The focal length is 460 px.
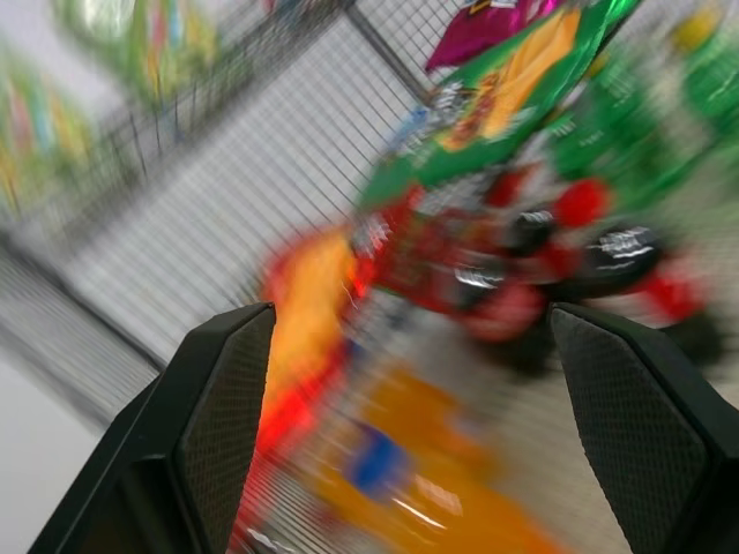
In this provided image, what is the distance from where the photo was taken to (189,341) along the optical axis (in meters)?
0.078

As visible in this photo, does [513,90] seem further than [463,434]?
No

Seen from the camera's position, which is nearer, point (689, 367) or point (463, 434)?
point (689, 367)

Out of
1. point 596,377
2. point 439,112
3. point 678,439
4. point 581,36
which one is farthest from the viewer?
point 439,112

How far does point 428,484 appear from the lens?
0.228 metres

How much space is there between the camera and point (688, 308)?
0.268 m

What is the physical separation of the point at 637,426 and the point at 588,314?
25mm

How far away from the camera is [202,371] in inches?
2.73

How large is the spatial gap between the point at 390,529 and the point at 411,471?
0.035 metres

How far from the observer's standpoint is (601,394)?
85 mm

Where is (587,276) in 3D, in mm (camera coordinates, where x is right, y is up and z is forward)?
(133, 1, 280)

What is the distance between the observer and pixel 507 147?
0.205m

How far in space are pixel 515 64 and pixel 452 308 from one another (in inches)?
7.50

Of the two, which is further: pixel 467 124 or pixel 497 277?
pixel 497 277

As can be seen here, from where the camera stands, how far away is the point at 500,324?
14.37 inches

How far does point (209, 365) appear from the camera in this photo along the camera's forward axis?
70 mm

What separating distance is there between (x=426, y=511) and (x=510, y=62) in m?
0.256

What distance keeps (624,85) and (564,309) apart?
36.4cm

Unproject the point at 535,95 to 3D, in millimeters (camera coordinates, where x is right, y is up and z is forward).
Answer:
(79, 88, 218)

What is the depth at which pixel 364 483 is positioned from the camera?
22.3 centimetres

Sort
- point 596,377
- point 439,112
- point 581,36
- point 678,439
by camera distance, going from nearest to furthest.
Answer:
point 678,439 < point 596,377 < point 581,36 < point 439,112

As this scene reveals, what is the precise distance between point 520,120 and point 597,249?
10.6 cm

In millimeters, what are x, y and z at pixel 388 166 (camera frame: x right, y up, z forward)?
(13, 82, 333)
